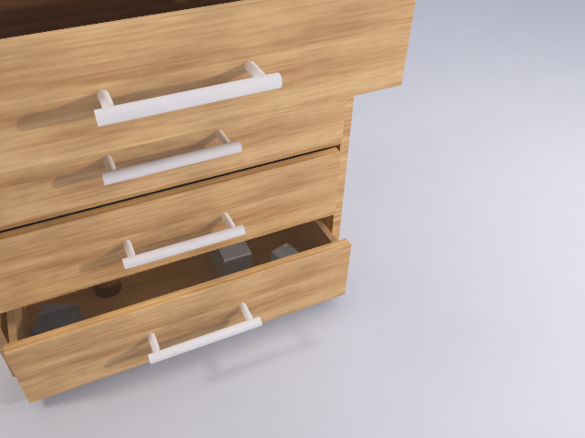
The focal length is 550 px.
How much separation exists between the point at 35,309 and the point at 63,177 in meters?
0.272

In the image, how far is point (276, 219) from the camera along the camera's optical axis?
2.085 feet

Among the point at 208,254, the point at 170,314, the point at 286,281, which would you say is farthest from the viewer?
the point at 208,254

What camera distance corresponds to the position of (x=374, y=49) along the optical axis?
1.466ft

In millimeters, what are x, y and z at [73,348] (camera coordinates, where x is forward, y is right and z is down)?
(556, -227, 135)

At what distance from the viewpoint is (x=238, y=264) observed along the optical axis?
0.690 m

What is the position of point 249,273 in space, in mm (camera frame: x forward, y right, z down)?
(613, -49, 61)

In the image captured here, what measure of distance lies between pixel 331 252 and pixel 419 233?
0.230m

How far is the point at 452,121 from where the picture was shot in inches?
42.64

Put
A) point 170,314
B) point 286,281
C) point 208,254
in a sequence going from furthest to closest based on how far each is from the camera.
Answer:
point 208,254 → point 286,281 → point 170,314

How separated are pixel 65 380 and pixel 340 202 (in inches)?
14.88

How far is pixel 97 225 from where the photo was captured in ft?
1.738

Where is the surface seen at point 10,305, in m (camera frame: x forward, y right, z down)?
(0.539, -0.286, 0.088)

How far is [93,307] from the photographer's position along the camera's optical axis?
68.1 centimetres

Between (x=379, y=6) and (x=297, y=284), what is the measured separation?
0.340m

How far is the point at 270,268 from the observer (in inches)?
24.39

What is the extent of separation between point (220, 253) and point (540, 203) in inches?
20.75

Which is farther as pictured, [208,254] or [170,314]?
[208,254]

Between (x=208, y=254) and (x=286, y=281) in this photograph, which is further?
(x=208, y=254)

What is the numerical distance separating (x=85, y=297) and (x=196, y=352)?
17.0 centimetres

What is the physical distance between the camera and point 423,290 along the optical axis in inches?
29.13

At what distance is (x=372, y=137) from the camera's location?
3.393ft
